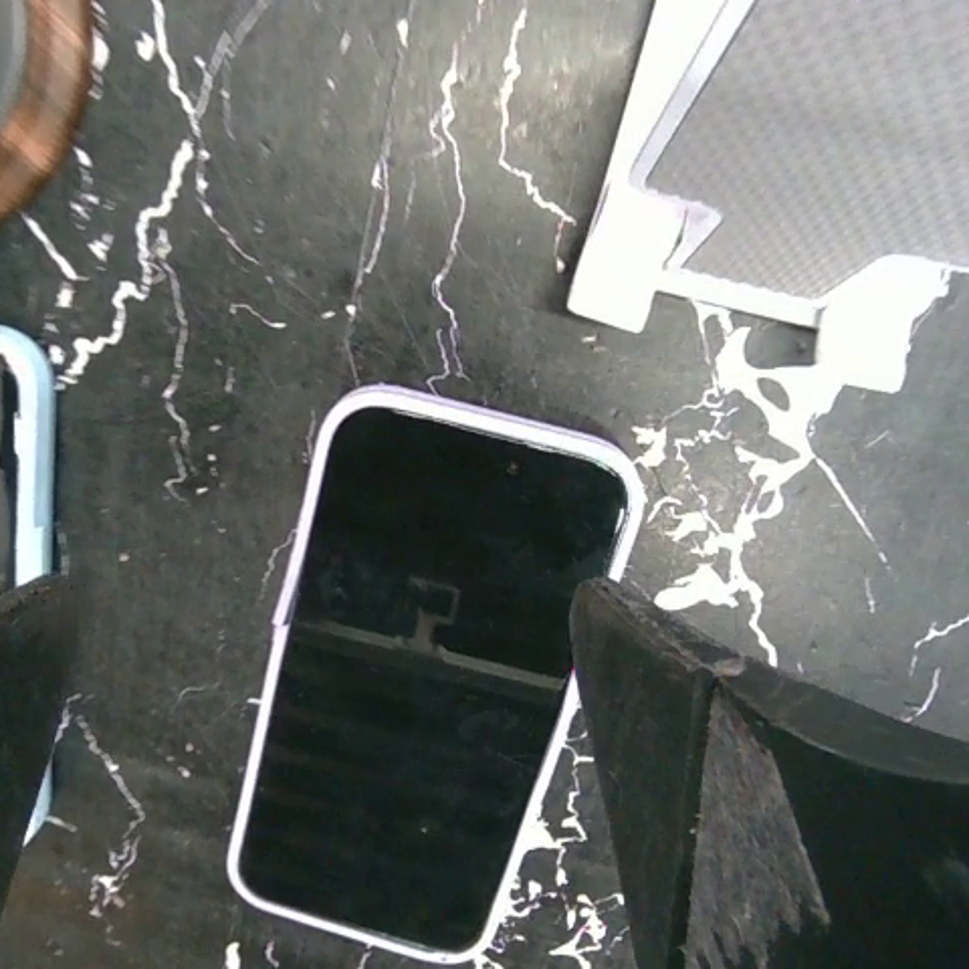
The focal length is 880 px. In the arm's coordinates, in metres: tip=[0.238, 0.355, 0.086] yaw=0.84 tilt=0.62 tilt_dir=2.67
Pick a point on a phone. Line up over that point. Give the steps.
Phone: pixel (475, 505)
Where the gripper would land: (374, 501)
Offset right in the picture ≈ 0.023 m
Offset up in the picture ≈ -0.001 m
Picture right, in the arm's axes = (cos(yaw), sin(yaw)) = (cos(0.84), sin(0.84)) = (0.667, 0.745)
Picture up, in the arm's axes = (-sin(yaw), cos(yaw)) = (-0.745, 0.667)
Move = offset right × picture right + offset up × picture up = 0.023 × (0.667, 0.745) + (-0.001) × (-0.745, 0.667) = (0.016, 0.016) m
Target = tip + move = (0.238, 0.355) + (0.016, 0.016) = (0.254, 0.371) m
Distance to move = √(0.016² + 0.016²) = 0.023 m
Lined up before the move (within 0.02 m)? 0.023 ≥ 0.02, so no
